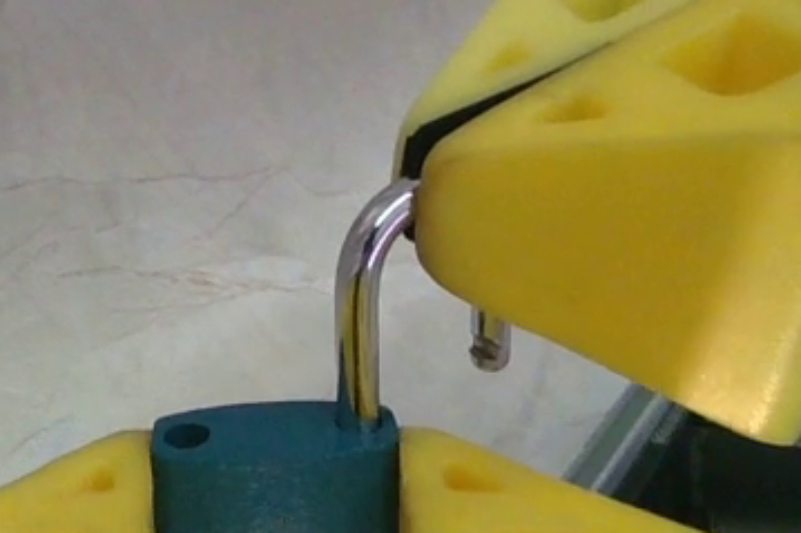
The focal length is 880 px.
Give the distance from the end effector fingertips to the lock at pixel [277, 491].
About 11 mm from the lock at pixel [277, 491].
